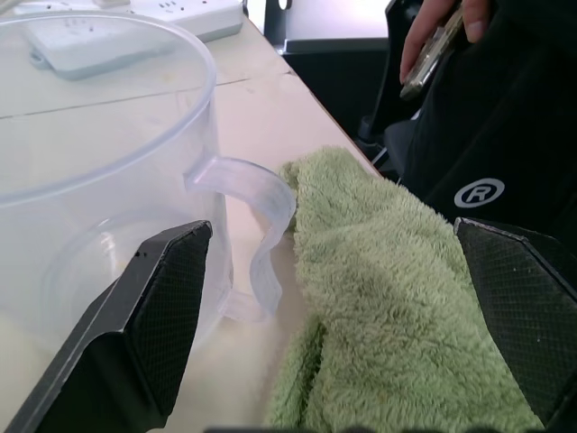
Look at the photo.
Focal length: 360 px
Question: Need to know how long the small white sticker at [483, 191] is before moving on.
Answer: 5.3 cm.

Question: Give me the depth of the small white sticker at [483, 191].
Answer: 36.8 cm.

